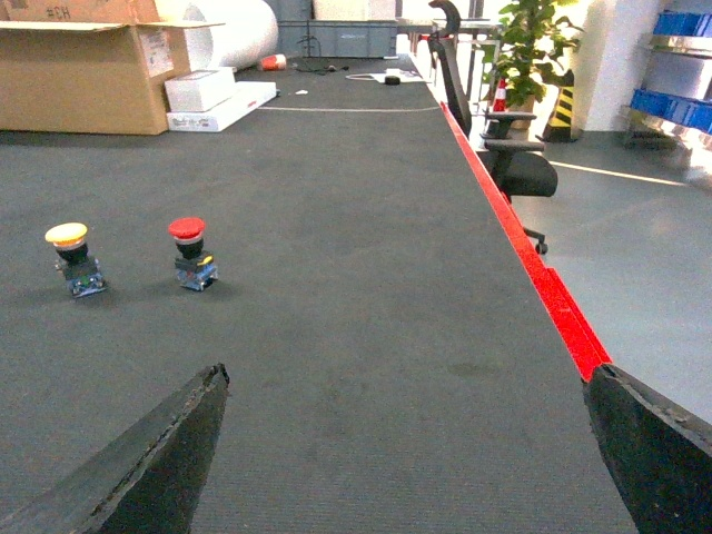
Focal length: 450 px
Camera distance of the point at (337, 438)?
34.9 centimeters
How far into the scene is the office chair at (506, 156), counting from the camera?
188.6 centimeters
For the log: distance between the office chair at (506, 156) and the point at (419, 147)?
96.9 centimeters
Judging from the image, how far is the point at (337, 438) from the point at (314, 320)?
15.5 centimeters
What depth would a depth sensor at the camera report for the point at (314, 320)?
47.8 centimeters
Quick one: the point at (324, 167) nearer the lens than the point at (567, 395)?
No
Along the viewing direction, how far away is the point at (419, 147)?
106.4 centimeters
